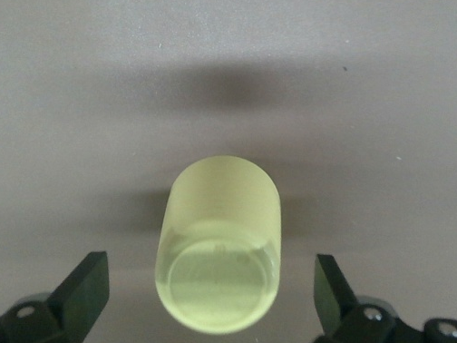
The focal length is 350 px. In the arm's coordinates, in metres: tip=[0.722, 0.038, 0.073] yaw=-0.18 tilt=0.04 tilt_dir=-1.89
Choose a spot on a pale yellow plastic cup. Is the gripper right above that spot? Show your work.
Pale yellow plastic cup: at (218, 253)
Where the gripper would land: (214, 262)
Gap right in the picture ≈ 0.003 m
Gap up in the picture ≈ 0.013 m
Picture right, in the arm's axes = (cos(yaw), sin(yaw)) = (cos(-0.18), sin(-0.18)) = (0.984, -0.179)
Picture up, in the arm's axes = (-sin(yaw), cos(yaw)) = (0.179, 0.984)
Move = gap right · picture right + gap up · picture up = 0.003 · (0.984, -0.179) + 0.013 · (0.179, 0.984) = (0.005, 0.012) m
Target = tip + move = (0.722, 0.038) + (0.005, 0.012) = (0.727, 0.050) m
Distance to move = √(0.005² + 0.012²) = 0.013 m
Lined up (within 0.02 m)? 0.013 < 0.02, so yes
